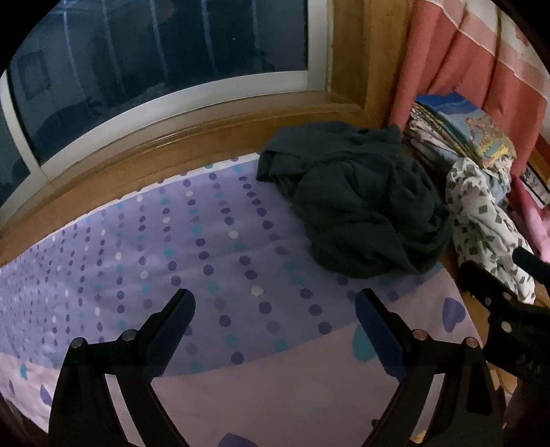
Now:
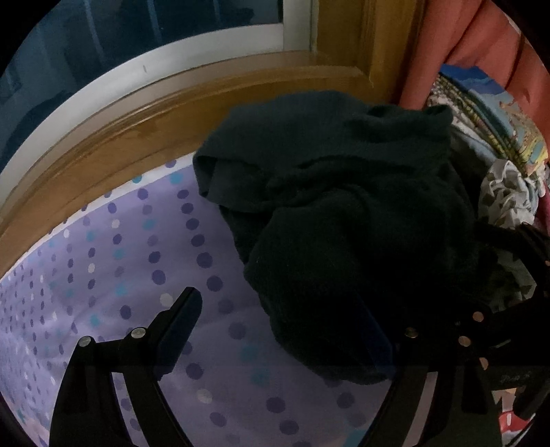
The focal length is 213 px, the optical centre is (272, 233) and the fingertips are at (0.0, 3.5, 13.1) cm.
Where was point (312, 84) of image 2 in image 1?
[328, 116]
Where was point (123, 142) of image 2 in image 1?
[205, 139]
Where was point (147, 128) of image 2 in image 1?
[224, 133]
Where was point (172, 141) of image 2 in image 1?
[237, 144]
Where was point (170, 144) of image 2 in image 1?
[235, 147]
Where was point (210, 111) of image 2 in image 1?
[265, 129]
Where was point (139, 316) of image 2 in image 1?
[212, 244]
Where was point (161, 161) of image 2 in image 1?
[228, 157]
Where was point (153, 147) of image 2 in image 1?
[224, 146]
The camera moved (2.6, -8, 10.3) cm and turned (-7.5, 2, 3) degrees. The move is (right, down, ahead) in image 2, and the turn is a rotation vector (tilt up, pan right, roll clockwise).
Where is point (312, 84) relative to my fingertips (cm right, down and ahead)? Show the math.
Match in image 1: (328, 116)
Lens distortion: too large to triangulate
Depth by eye ≈ 18.6 cm
Right of the camera ≈ 4.4 cm
Down from the camera ≈ -16.1 cm
Offset = (right, down, depth) - fingertips = (4.4, -16.1, 18.6) - (0.0, 3.5, 13.1) = (4.4, -19.6, 5.5) cm
If I closed now, would that point be between the fingertips? no
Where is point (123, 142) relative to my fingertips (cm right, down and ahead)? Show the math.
Match in image 1: (205, 139)
Lens distortion: too large to triangulate
Depth by eye ≈ 15.4 cm
Right of the camera ≈ -14.4 cm
Down from the camera ≈ -8.8 cm
Offset = (right, down, depth) - fingertips = (-14.4, -8.8, 15.4) - (0.0, 3.5, 13.1) = (-14.4, -12.3, 2.3) cm
If I closed now, would that point be between the fingertips? no
